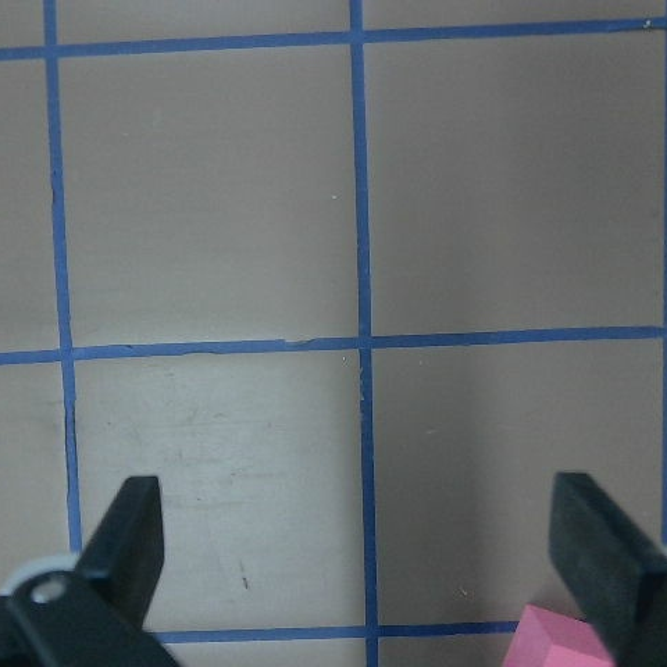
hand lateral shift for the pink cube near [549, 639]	right: 15.8 cm
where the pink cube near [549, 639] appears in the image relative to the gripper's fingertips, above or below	below
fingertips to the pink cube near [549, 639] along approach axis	27.3 cm
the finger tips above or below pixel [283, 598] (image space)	above
